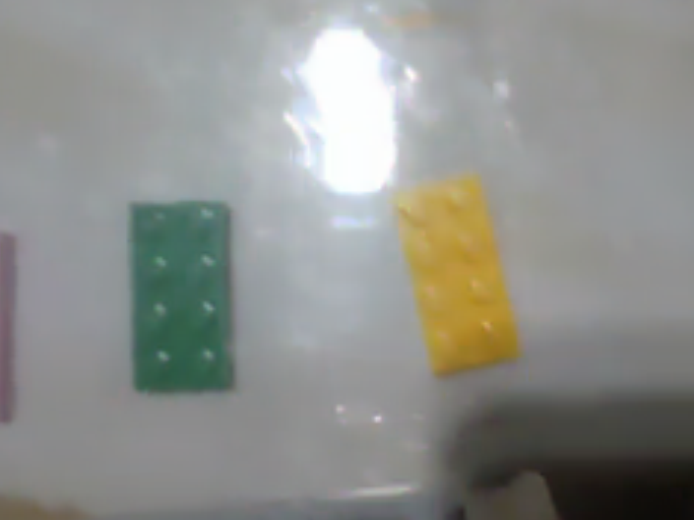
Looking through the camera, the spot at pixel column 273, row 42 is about 0.241 metres away.
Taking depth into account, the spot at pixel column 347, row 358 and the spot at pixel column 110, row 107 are 0.062 metres apart.
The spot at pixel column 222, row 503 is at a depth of 0.241 metres.
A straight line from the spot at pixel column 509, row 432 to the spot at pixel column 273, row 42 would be 0.082 metres long.
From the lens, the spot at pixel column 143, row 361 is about 0.232 metres away.
